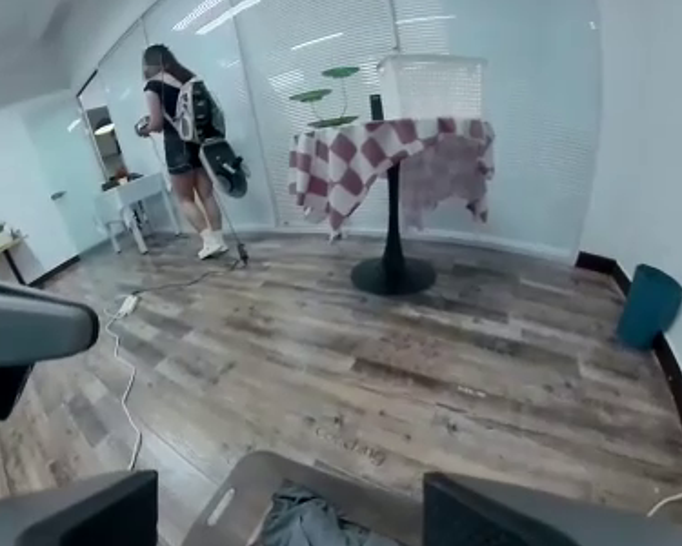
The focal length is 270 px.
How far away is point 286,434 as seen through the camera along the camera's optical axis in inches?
26.83

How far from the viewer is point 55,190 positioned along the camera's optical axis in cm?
255.1

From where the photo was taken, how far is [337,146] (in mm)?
903

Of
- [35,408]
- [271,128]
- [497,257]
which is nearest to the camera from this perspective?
[35,408]

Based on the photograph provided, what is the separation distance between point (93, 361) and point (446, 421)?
1.617 m

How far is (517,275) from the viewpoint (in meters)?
1.455

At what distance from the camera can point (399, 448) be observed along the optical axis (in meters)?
0.636

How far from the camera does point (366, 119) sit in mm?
1775

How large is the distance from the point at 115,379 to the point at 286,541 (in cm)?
106.1

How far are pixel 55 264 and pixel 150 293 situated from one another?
2.706m

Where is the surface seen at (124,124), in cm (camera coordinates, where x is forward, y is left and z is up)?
(263.7, 246.5, 197.8)

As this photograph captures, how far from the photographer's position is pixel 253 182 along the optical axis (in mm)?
2311

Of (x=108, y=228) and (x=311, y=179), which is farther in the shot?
(x=108, y=228)

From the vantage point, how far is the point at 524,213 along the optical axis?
162.0 cm

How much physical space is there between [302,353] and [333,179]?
0.634m

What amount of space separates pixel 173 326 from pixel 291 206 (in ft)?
4.615

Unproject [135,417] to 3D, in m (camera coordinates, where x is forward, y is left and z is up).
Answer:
(0.709, 0.733, -0.495)

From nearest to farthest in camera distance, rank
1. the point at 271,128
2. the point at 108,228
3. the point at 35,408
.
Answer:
the point at 35,408
the point at 271,128
the point at 108,228

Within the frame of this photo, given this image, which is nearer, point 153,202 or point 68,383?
point 68,383

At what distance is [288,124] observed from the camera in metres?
1.968

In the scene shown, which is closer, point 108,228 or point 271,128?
point 271,128

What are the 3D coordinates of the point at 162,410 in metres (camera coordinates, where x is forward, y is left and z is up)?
(0.748, 0.626, -0.469)

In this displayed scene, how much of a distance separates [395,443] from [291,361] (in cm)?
47.8
